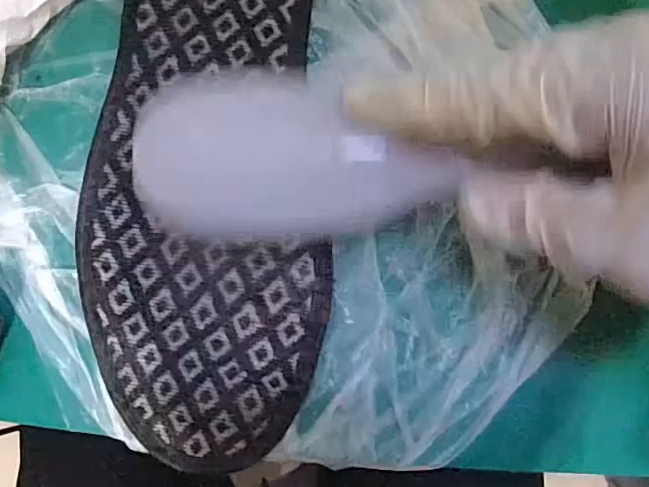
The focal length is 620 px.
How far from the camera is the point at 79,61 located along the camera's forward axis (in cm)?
21.4

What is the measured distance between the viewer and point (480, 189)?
0.177 metres

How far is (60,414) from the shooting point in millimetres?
215

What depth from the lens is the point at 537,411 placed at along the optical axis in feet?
0.738

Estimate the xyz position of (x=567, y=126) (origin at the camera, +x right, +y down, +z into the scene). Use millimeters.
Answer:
(62, -31, 146)

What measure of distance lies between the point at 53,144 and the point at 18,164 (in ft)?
0.054

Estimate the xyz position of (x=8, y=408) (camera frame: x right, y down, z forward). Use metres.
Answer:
(-0.125, 0.064, 0.215)

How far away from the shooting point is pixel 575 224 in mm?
160

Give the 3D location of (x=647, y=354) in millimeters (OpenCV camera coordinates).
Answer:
(136, 39, 228)

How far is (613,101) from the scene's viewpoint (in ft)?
0.442

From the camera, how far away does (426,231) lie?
22.0 centimetres

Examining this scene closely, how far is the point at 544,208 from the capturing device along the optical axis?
0.165 m

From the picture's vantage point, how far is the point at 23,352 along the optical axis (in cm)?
21.5
